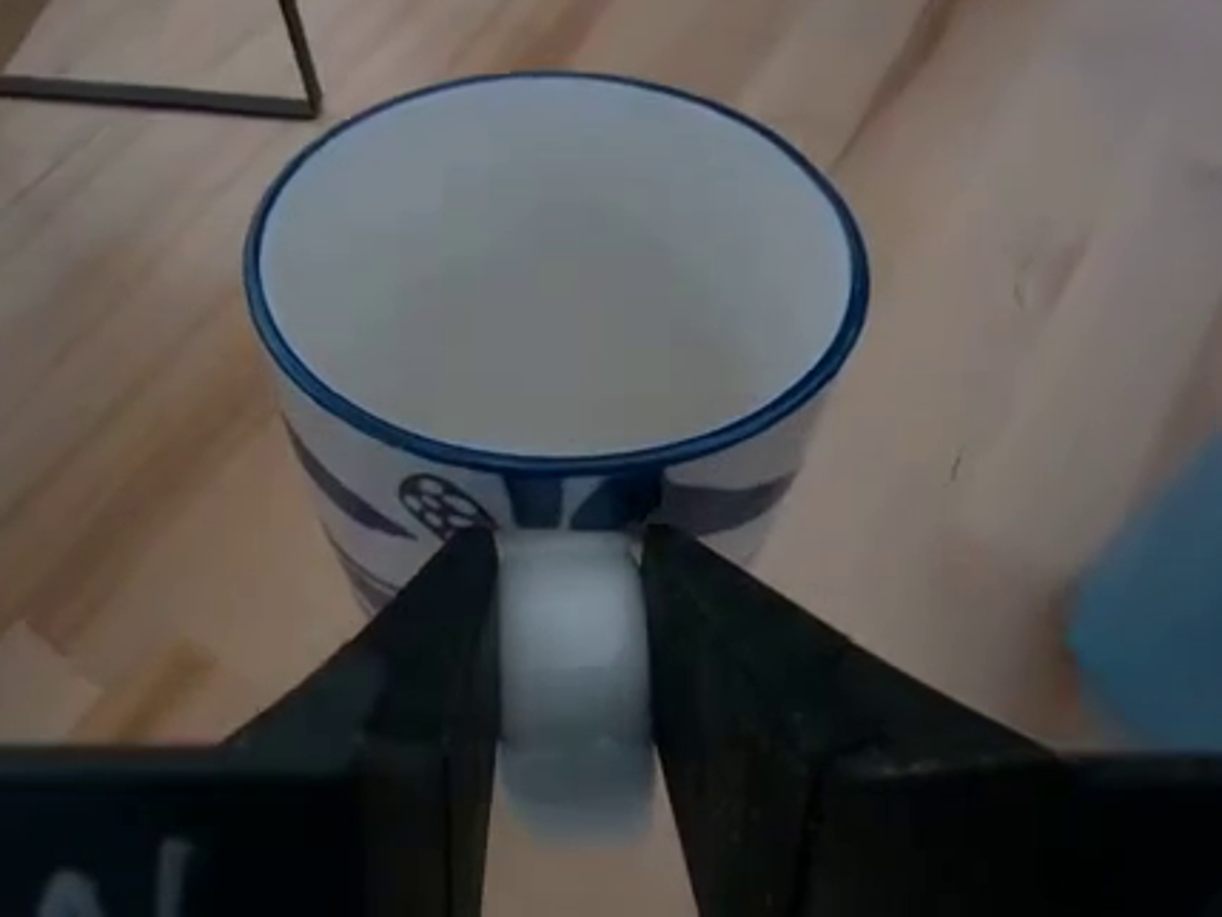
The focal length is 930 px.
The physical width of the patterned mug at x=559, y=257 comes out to 0.074 m.
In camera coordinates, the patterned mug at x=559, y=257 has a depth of 0.152 m.
